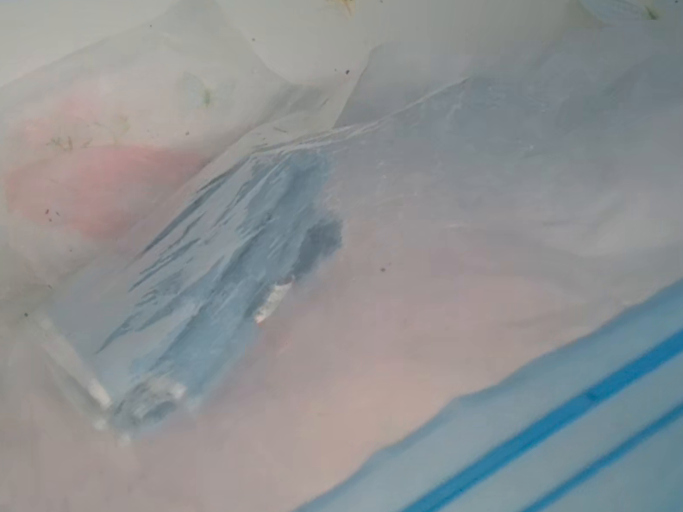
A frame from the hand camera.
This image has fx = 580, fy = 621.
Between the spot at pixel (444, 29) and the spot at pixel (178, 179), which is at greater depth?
the spot at pixel (444, 29)
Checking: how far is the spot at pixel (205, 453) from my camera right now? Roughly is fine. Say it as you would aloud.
twenty-nine centimetres
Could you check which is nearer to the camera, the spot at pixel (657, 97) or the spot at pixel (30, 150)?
the spot at pixel (30, 150)
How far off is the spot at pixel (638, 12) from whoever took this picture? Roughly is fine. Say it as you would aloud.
fifty-nine centimetres
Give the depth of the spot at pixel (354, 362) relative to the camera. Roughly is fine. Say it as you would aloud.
thirty-four centimetres
